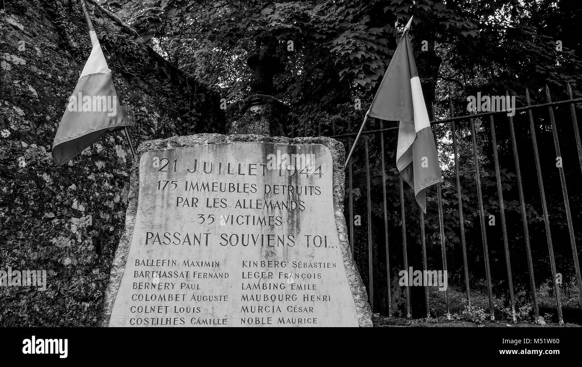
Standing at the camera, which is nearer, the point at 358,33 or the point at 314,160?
the point at 314,160

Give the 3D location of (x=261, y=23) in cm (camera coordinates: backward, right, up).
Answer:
(-584, -43, 229)

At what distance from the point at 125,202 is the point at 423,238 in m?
3.10

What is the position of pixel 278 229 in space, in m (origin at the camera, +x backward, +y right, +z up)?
(-3.52, -0.11, -0.40)

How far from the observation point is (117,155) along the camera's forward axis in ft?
14.4

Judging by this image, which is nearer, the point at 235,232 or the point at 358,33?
the point at 235,232

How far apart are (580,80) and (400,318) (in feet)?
16.8

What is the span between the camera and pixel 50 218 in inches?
144

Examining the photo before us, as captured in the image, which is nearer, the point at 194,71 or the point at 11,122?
the point at 11,122

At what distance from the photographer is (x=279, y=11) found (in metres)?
5.70

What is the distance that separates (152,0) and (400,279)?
213 inches

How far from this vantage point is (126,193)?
14.4 feet

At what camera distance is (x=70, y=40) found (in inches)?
168

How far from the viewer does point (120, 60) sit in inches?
195

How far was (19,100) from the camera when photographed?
11.9 feet

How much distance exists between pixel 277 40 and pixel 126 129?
3.03 m

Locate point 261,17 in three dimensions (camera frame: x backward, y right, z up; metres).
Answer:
(-5.79, -0.42, 2.36)

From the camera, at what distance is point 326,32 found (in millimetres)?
5926

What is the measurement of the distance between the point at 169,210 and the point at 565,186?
3.57 metres

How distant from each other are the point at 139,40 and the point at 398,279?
5.23m

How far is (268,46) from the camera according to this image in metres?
6.16
